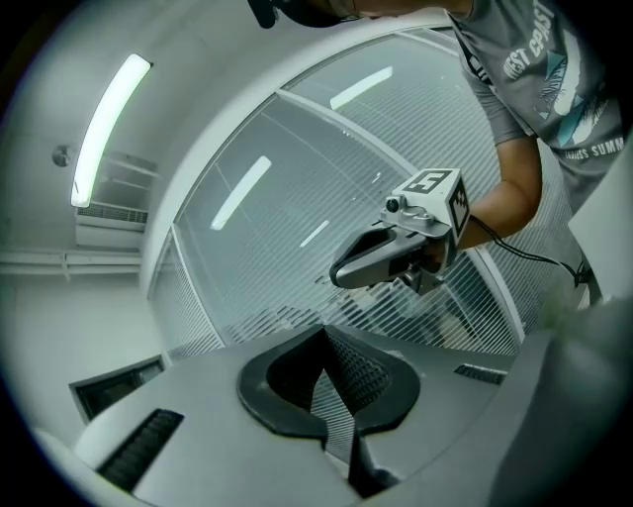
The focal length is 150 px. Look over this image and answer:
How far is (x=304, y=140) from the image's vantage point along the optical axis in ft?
1.973

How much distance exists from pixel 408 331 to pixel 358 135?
782mm

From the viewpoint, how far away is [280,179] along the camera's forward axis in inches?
24.68

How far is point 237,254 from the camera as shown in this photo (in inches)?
26.81

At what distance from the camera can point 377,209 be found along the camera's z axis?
1.661 ft

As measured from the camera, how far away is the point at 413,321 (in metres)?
0.435

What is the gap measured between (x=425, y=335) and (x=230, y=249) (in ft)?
3.020

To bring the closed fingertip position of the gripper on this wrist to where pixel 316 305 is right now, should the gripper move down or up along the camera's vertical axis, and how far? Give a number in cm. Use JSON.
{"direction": "down", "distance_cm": 15.3}

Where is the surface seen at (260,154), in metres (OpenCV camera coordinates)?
(-0.300, -0.508, 0.670)

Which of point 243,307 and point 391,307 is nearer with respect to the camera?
point 391,307

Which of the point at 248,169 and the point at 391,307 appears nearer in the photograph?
the point at 391,307

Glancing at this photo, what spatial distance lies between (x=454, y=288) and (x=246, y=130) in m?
1.298

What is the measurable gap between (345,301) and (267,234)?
16.85 inches

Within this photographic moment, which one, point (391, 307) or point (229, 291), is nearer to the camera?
point (391, 307)

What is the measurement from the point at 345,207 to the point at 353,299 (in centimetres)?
33.9

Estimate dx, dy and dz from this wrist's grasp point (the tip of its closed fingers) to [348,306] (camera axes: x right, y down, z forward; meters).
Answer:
(0.102, 0.143, 0.408)

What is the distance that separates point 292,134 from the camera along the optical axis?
62.2cm

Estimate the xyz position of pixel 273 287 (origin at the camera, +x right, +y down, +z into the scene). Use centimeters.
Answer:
(-19.2, 15.2, 61.8)

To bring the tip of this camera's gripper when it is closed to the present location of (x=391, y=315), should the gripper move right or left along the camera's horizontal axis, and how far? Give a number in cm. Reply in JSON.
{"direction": "right", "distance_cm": 24.2}

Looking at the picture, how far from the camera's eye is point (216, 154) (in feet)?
2.546

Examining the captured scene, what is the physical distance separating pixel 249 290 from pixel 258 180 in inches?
20.97

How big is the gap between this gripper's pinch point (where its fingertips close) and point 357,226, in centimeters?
46.0

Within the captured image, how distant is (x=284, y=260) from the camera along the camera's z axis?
1.988 ft

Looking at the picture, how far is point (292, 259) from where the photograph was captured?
0.595m

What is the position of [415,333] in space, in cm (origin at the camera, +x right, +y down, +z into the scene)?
(34.1, 28.3, 43.0)
